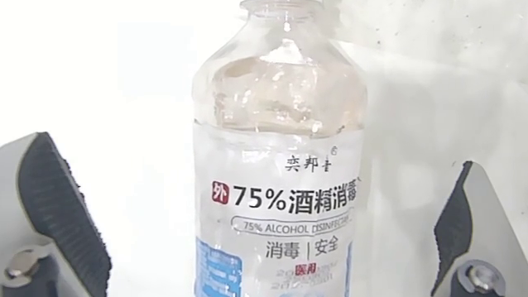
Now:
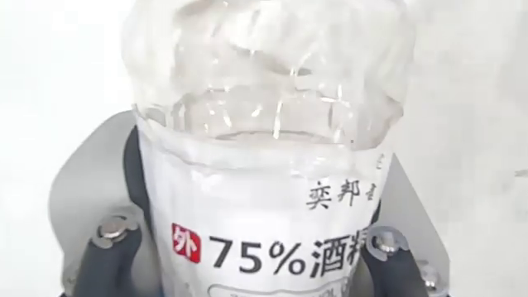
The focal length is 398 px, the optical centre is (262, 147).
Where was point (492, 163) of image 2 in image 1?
[505, 175]
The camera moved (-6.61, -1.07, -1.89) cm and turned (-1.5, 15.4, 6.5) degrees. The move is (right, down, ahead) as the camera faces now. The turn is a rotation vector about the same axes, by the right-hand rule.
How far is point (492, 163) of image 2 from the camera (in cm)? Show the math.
Match in image 1: (505, 175)
Lens distortion: small
Without the rotation = (505, 175) rotated by (1.5, -15.4, -6.5) degrees = (377, 143)
Disparity in x = 377 - 492 = -115 px
Pixels from centre = 377 - 262 = 115 px
Depth = (focal length * move right - pixels from centre * move ahead) / disparity = (398 * (-6.61) - 115 * (-1.89)) / (-115) = (-2630.78 - (-217.35)) / (-115) = -2413.43 / (-115) = 21.0 cm
